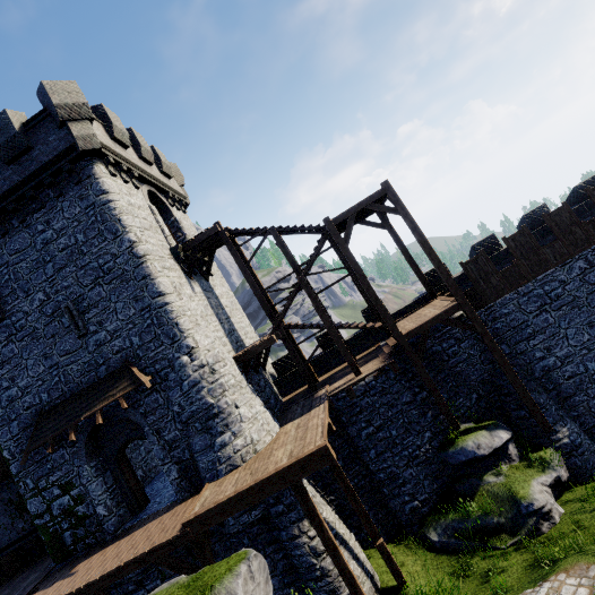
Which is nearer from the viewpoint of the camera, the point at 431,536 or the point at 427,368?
the point at 431,536

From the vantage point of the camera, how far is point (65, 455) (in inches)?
580

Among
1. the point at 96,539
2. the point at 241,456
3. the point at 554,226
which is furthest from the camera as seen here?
the point at 554,226

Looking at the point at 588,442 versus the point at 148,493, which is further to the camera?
the point at 148,493

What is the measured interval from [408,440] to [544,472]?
4.68 meters

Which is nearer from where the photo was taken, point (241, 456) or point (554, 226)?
point (241, 456)

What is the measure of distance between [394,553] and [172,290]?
1317cm

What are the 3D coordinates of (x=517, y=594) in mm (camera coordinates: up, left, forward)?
(-8294, -6125, 11190)

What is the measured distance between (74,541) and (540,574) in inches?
646

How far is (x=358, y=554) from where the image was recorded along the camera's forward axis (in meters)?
13.2

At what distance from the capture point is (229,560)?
475 cm

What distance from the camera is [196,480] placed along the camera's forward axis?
14.3 meters

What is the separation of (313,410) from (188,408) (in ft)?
16.3

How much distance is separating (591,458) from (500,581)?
6512mm

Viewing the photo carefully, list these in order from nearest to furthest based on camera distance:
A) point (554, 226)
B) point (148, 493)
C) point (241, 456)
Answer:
point (241, 456), point (554, 226), point (148, 493)

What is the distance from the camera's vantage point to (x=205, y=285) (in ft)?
62.9

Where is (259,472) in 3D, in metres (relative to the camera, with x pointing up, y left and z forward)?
(-5.52, 1.25, 11.86)

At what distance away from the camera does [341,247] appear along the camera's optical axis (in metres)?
15.9

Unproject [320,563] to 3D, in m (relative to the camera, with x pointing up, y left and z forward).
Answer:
(-8.66, -0.70, 12.52)

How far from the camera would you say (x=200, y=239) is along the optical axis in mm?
17213

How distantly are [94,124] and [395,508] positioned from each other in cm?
2058

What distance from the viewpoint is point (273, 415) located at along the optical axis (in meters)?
16.9

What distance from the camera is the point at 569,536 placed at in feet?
40.7
